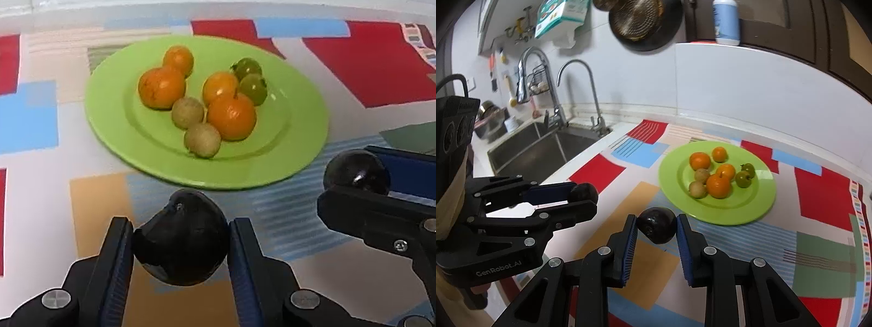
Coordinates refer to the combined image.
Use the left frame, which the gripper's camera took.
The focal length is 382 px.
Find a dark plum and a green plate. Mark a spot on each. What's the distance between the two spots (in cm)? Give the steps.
Dark plum: pixel (182, 238), depth ≈ 11.1 cm
Green plate: pixel (303, 108), depth ≈ 34.4 cm
Offset across the image ≈ 12.6 cm
Depth offset = 34.4 - 11.1 = 23.3 cm
Straight-line distance = √(offset across the image² + depth offset²) = √(12.6² + 23.3²) = 26.5 cm
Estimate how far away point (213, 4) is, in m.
0.46
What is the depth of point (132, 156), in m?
0.27
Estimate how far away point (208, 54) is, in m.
0.41
